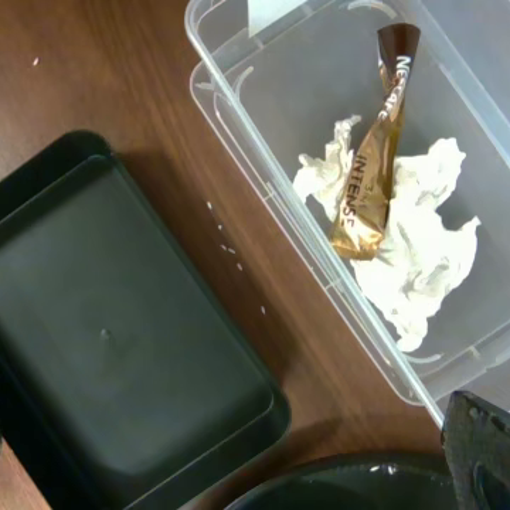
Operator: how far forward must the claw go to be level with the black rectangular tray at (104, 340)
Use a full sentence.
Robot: Projected onto the approach axis, the distance from the fingertips to the black rectangular tray at (104, 340) comes to 23.1 centimetres.
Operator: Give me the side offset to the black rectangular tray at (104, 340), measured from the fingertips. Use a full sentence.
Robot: Lining my fingers up with the black rectangular tray at (104, 340) takes a sideways move of 9.7 centimetres left.
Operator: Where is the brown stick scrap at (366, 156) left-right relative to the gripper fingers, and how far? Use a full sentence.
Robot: With respect to the gripper tips, the lateral displacement of the brown stick scrap at (366, 156) is 10.2 centimetres right.
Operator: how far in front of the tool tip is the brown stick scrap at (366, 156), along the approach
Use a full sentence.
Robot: The brown stick scrap at (366, 156) lies ahead of the gripper tips, along the gripper axis, by 26.0 centimetres.
